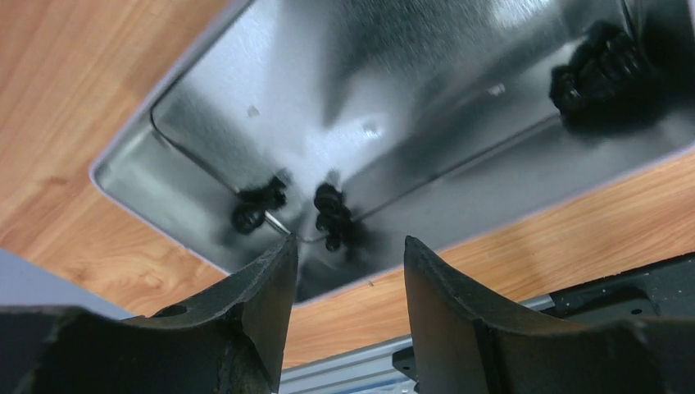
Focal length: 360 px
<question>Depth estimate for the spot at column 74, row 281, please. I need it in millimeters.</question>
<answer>about 289 mm</answer>
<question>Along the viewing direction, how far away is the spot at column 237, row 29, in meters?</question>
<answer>about 0.143 m</answer>
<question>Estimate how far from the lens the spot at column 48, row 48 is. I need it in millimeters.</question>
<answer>about 157 mm</answer>
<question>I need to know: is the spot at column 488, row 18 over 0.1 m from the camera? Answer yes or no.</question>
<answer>yes</answer>
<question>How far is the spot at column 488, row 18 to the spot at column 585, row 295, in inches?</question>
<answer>about 7.9 in</answer>
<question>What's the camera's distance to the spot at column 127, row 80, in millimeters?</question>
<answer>about 164 mm</answer>
